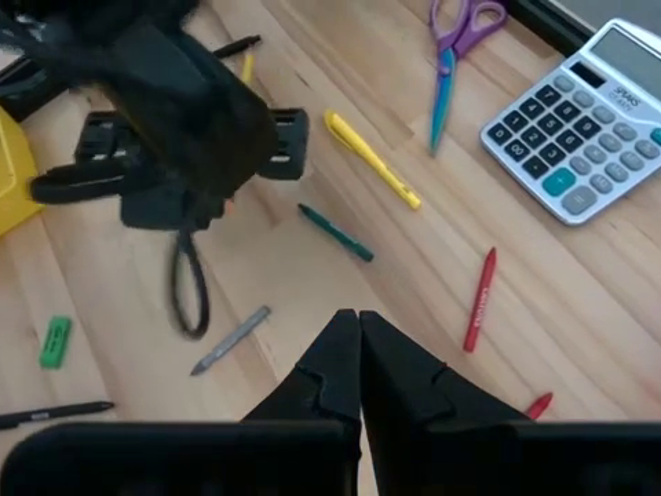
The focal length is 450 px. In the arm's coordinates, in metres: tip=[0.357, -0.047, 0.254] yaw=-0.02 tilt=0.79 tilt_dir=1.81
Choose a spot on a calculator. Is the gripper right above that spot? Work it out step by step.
Calculator: pixel (609, 117)
Spot straight below the gripper: (417, 403)
Error right in the picture: about 0.173 m
Error up in the picture: about 0.213 m
Picture right, in the arm's axes = (cos(yaw), sin(yaw)) = (cos(-0.02), sin(-0.02)) = (1.000, -0.020)
Picture up, in the arm's axes = (-sin(yaw), cos(yaw)) = (0.020, 1.000)
Move = error right * picture right + error up * picture up = 0.173 * (1.000, -0.020) + 0.213 * (0.020, 1.000) = (0.177, 0.210) m
Goal = tip + move = (0.357, -0.047) + (0.177, 0.210) = (0.534, 0.163) m
Distance to move = sqrt(0.177^2 + 0.210^2) = 0.275 m
Lined up (within 0.02 m)? 0.275 >= 0.02, so no
